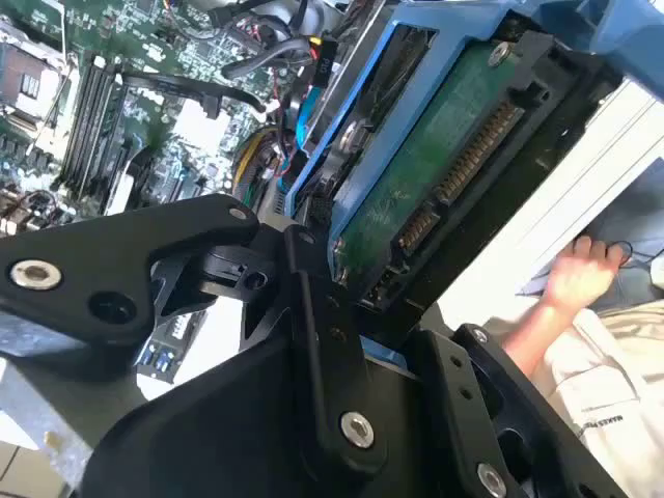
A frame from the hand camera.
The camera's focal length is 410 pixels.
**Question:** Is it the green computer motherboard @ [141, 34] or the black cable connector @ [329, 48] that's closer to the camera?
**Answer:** the black cable connector

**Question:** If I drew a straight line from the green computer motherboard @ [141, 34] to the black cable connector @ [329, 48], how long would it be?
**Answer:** 0.268 m

